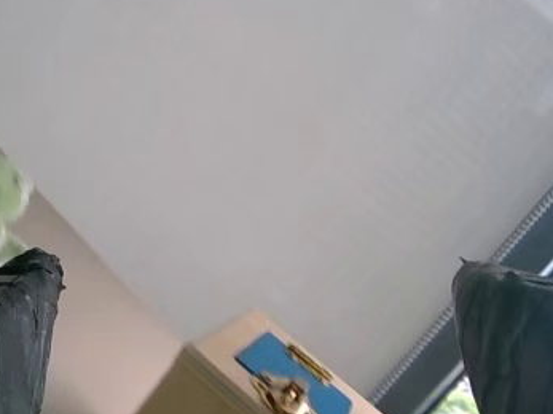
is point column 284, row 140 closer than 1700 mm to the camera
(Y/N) Y
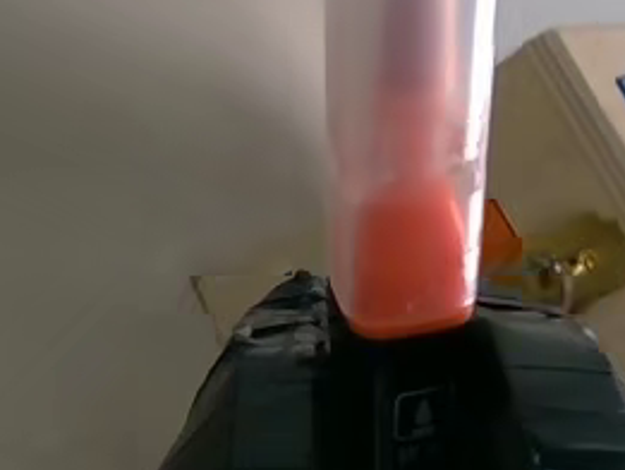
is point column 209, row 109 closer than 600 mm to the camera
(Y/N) Y
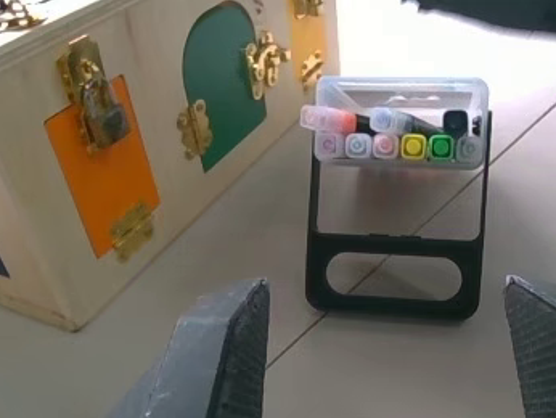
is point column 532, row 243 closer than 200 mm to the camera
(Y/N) N
